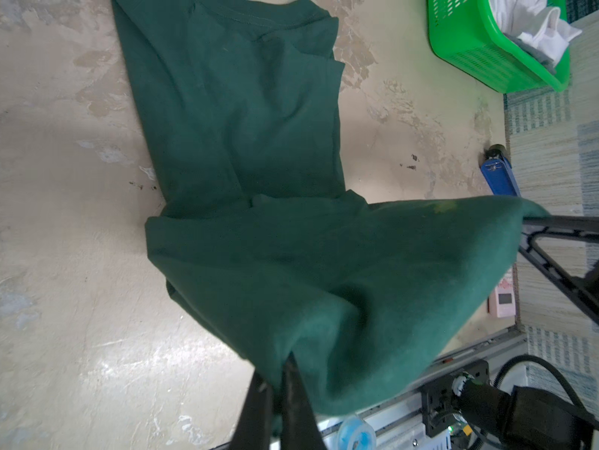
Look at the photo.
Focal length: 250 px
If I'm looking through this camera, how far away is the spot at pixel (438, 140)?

47.8 centimeters

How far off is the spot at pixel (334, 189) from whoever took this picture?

32.7 centimeters

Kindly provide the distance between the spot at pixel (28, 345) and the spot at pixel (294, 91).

33.0 centimeters

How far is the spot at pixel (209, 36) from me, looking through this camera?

24.7 centimeters

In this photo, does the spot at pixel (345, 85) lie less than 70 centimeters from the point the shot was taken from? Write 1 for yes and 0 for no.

1

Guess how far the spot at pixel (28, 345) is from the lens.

16.6 centimeters

